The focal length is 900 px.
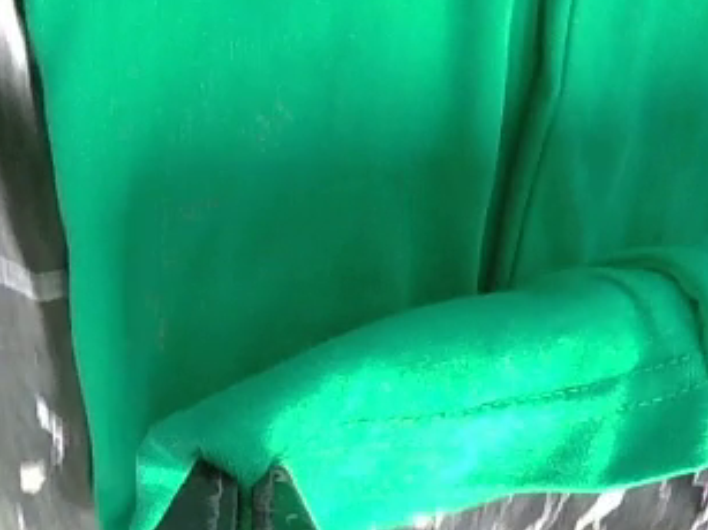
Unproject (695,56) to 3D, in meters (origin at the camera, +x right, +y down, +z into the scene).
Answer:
(0.081, -0.049, 0.232)

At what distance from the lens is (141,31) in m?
0.166

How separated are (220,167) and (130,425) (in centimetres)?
6.3

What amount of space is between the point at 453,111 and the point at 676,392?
0.075 meters

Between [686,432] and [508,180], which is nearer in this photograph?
[686,432]

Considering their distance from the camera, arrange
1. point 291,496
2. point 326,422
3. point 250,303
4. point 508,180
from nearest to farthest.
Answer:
point 291,496
point 326,422
point 250,303
point 508,180

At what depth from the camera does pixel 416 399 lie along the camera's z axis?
0.516 feet

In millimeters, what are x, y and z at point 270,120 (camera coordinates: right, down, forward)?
(-17, -29, 184)

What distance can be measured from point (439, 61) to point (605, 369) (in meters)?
0.072

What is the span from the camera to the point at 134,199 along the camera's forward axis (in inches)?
7.08

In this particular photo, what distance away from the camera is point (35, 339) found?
7.58 inches

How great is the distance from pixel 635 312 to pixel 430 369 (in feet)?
0.163

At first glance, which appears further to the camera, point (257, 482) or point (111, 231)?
point (111, 231)

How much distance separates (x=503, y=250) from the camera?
223mm

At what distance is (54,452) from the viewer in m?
0.210

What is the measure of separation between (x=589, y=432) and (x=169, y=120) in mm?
104

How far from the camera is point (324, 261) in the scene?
198 millimetres

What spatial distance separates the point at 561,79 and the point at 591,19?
0.014 metres

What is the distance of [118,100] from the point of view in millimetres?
170

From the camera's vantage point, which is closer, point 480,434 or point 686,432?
point 480,434

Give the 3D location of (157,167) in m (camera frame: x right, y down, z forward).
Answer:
(-0.039, -0.019, 0.179)

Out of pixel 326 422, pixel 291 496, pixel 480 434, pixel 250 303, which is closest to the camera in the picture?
pixel 291 496

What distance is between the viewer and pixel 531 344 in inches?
6.71
